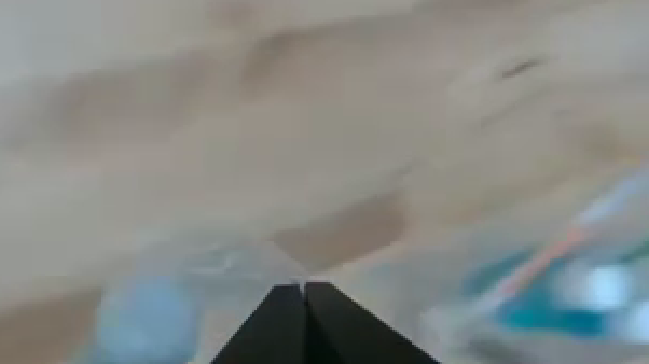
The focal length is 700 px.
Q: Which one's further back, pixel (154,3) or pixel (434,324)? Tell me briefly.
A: It's pixel (434,324).
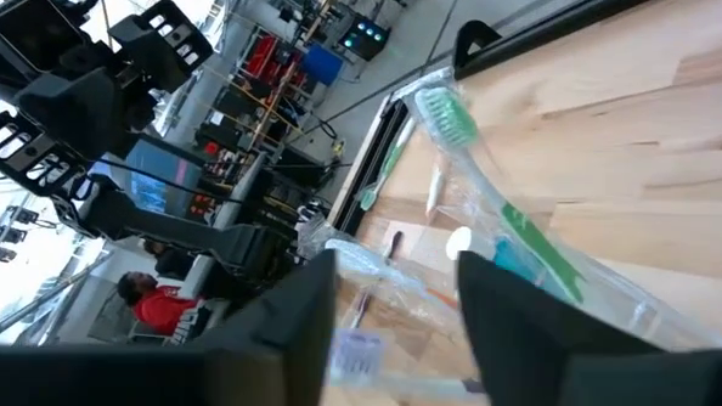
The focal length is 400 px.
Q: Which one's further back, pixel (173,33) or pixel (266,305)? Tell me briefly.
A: It's pixel (173,33).
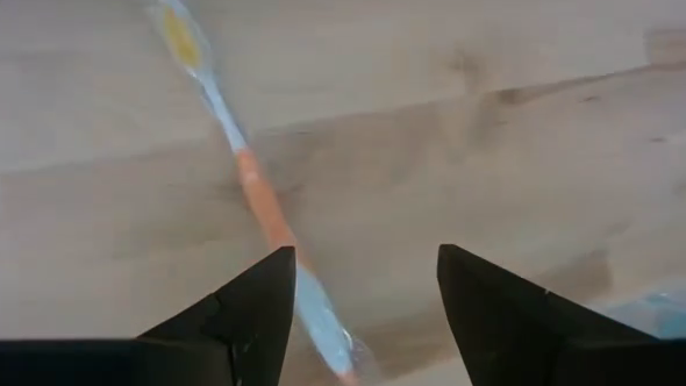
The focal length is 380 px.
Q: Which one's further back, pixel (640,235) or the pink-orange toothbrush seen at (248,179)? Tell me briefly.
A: It's pixel (640,235).
